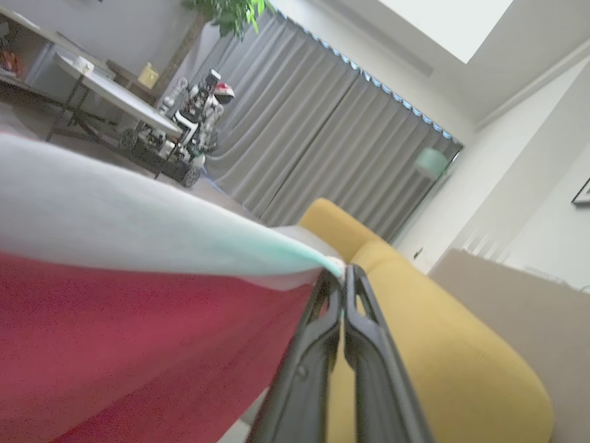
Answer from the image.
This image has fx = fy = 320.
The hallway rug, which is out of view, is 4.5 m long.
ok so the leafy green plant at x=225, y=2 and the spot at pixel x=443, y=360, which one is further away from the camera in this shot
the leafy green plant at x=225, y=2

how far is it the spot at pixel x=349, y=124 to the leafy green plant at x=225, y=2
167 centimetres

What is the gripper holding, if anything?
A piece of red and white fabric

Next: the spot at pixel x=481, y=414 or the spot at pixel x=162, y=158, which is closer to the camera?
the spot at pixel x=481, y=414

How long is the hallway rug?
4.5 m

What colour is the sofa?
Mustard yellow

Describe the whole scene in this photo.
A gripper pinches cloth in a bright room, seen at a tilted angle. A sofa stands to the right, with long curtains along the far wall. A table, a wheeled machine and a leafy plant are in the background on the left.

